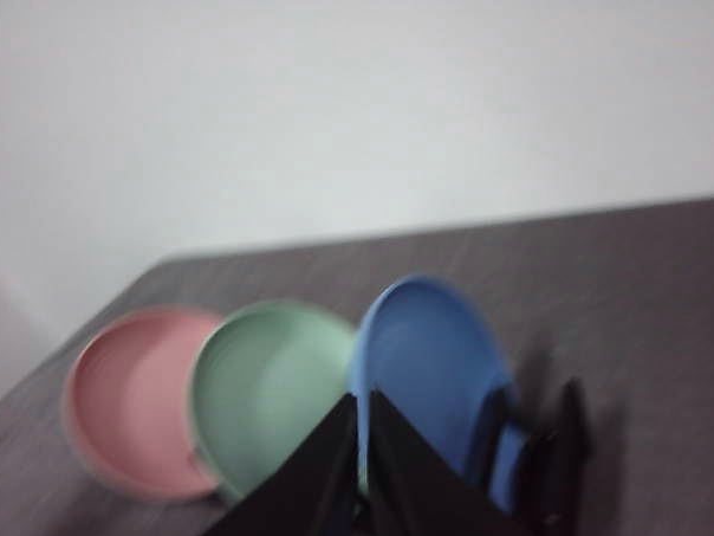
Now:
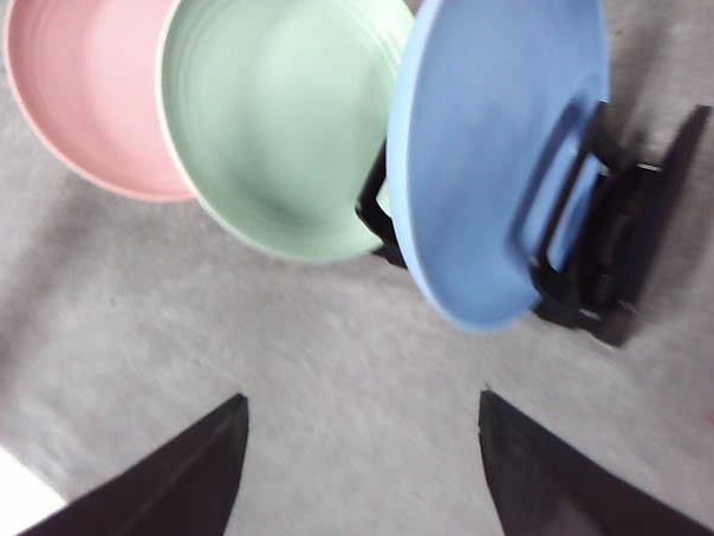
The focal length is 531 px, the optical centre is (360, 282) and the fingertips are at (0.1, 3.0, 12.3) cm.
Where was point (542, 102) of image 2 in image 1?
[463, 397]
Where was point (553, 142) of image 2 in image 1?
[480, 425]
